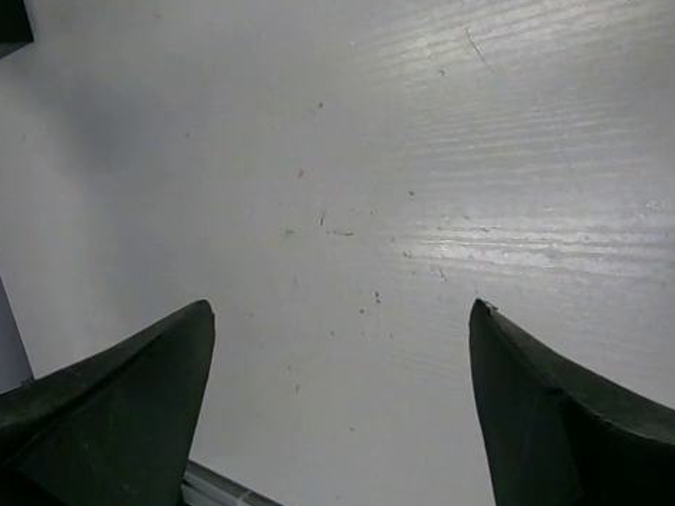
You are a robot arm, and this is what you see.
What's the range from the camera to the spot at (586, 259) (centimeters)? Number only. 21.6
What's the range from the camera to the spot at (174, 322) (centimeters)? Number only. 12.5
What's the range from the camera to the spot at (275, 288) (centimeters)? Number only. 35.6
